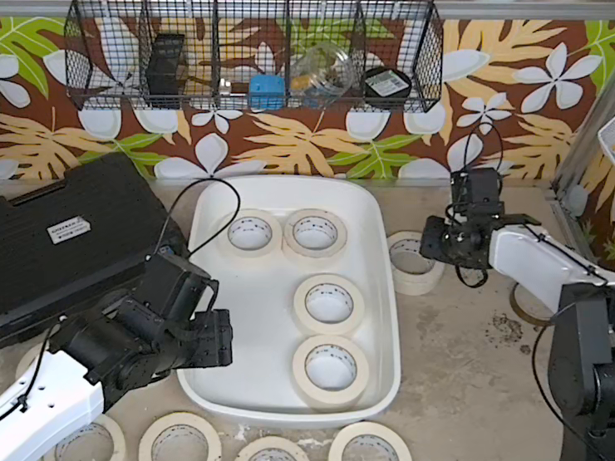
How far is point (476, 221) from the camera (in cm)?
79.0
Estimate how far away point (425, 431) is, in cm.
91.0
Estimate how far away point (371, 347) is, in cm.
98.1
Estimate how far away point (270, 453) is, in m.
0.867
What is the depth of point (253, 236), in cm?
114.0
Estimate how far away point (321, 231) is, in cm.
114.9
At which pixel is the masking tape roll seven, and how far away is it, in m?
(180, 453), 0.888 m
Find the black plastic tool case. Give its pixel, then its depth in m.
(48, 249), 1.044 m
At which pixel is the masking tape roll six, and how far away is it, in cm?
(312, 232), 115.4 cm
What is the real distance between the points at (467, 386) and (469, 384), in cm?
0.9
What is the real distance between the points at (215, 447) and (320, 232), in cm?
46.2
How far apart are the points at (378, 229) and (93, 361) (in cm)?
64.6
